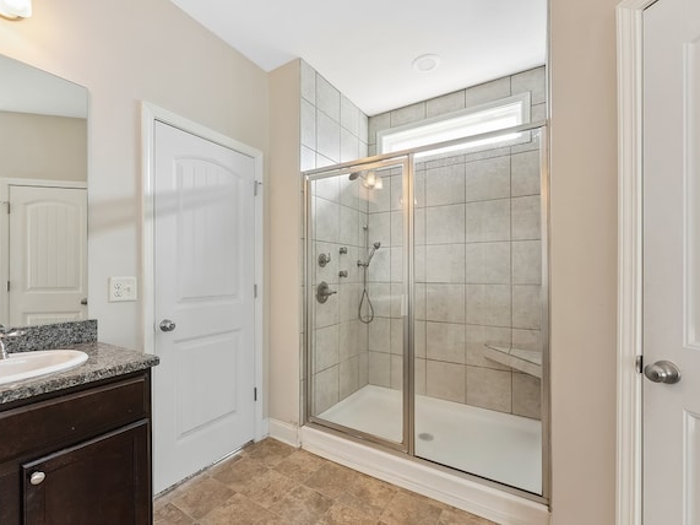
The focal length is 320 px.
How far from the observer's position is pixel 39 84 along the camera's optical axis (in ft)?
4.28

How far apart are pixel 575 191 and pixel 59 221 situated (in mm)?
2175

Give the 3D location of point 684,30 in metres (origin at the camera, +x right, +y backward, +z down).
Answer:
(0.99, -0.99, -0.69)

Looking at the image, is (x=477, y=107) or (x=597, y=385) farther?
(x=477, y=107)

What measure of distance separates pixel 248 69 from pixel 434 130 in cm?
164

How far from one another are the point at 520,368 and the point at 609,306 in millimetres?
1021

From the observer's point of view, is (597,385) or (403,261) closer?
(597,385)

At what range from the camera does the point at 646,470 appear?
3.53 feet

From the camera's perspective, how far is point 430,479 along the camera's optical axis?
5.77ft

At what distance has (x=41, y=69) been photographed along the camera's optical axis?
4.28 ft

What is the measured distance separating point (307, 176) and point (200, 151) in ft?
2.34

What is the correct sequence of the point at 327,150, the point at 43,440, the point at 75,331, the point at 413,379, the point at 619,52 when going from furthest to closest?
the point at 327,150 > the point at 413,379 > the point at 75,331 > the point at 619,52 > the point at 43,440

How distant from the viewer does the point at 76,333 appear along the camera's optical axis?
138 centimetres

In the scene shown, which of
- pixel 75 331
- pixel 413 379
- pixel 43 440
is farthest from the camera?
pixel 413 379

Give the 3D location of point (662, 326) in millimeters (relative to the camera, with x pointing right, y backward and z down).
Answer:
(978, -1039, 202)

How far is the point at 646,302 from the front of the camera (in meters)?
1.08

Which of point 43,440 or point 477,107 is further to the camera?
point 477,107

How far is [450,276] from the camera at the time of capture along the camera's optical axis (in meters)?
2.43

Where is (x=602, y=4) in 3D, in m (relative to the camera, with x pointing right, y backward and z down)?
(0.93, -1.21, -0.95)

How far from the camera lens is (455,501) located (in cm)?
168

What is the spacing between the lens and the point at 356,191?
243 centimetres

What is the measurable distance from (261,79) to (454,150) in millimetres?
1487

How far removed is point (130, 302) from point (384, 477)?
67.3 inches
